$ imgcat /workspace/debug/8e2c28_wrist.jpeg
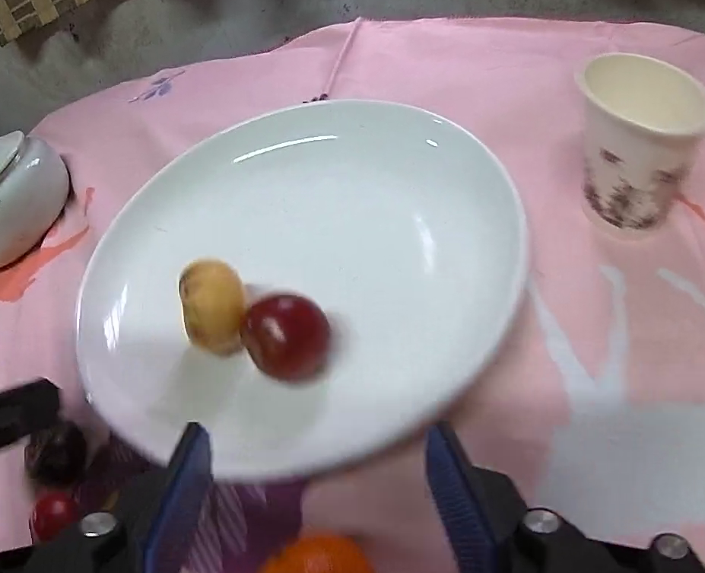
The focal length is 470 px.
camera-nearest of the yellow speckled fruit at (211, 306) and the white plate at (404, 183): the yellow speckled fruit
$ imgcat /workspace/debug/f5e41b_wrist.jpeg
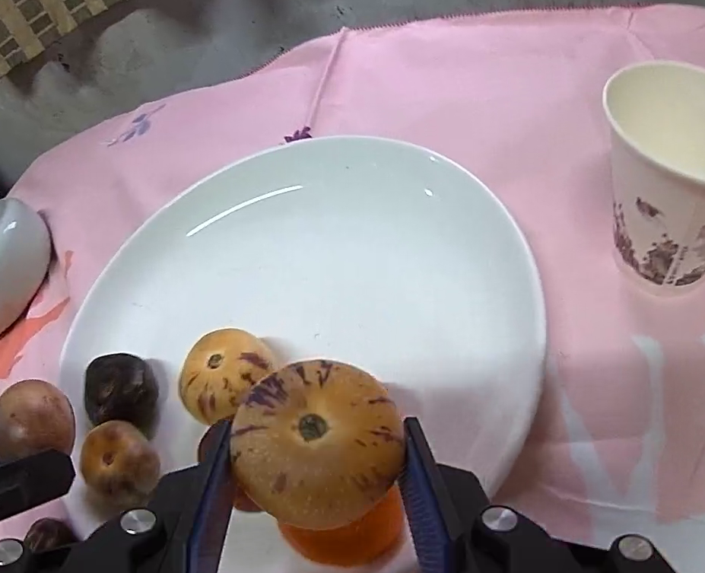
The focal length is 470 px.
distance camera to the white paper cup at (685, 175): 0.118 m
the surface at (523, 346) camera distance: 0.166 m
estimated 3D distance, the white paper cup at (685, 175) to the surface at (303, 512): 0.146 m
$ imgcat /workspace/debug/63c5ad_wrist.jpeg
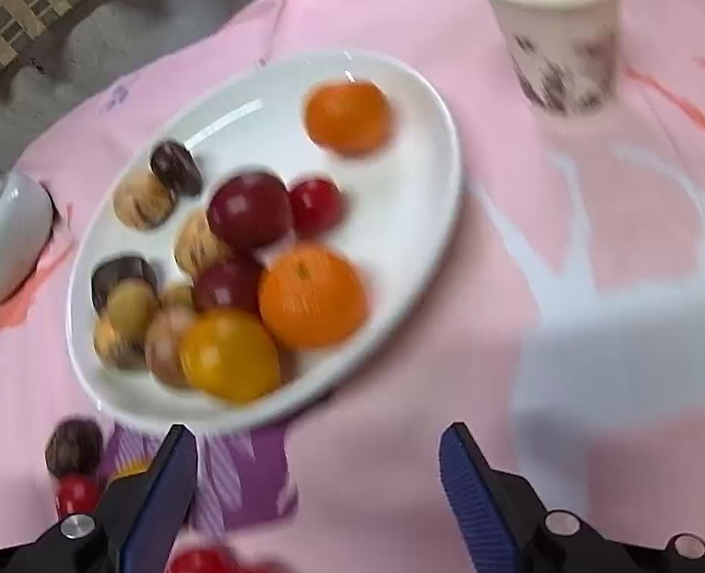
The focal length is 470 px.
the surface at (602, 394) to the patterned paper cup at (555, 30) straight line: 0.150 m
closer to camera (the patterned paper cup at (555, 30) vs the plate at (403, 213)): the patterned paper cup
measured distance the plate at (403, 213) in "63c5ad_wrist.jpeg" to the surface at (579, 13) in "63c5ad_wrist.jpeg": 0.128 m
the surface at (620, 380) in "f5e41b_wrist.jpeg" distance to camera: 0.166 m
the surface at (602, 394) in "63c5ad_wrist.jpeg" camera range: 0.155 m
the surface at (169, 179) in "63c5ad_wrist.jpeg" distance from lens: 0.291 m
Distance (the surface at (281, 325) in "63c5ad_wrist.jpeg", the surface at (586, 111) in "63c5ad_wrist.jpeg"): 0.186 m
